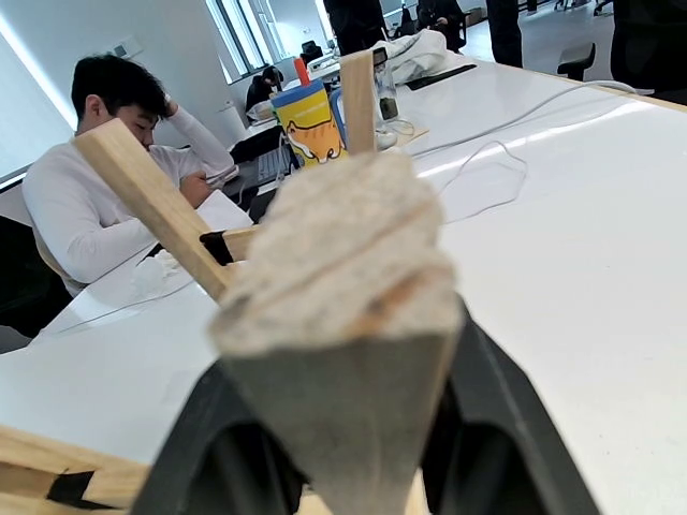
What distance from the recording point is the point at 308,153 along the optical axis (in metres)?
0.518

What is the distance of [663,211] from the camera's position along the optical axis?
30.6 centimetres

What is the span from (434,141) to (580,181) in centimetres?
32.3

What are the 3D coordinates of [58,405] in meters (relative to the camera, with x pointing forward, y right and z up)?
(0.415, -0.372, -0.170)

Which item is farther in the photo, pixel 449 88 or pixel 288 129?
pixel 449 88

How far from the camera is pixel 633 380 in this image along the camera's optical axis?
0.209 meters

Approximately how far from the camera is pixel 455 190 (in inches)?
18.62

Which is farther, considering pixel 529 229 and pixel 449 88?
pixel 449 88

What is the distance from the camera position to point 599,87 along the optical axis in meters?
0.568

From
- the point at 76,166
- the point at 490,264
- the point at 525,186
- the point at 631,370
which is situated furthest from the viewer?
the point at 76,166

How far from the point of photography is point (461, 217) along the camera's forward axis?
418 millimetres

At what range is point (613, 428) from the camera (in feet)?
0.634

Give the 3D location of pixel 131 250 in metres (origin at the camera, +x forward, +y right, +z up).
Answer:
(0.785, -0.523, 0.053)

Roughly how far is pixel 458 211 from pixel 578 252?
0.154 m

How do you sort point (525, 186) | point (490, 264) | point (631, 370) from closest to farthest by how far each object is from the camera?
point (631, 370) → point (490, 264) → point (525, 186)

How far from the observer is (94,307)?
24.17 inches

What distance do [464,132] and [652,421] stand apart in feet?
1.849

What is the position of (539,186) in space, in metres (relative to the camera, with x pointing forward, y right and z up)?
(0.410, 0.238, 0.108)

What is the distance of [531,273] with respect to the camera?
12.09 inches

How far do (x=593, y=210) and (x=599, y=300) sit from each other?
131 millimetres

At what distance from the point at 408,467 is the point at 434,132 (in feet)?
2.386

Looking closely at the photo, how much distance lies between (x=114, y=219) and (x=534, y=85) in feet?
3.480

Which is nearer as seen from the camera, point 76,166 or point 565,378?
point 565,378
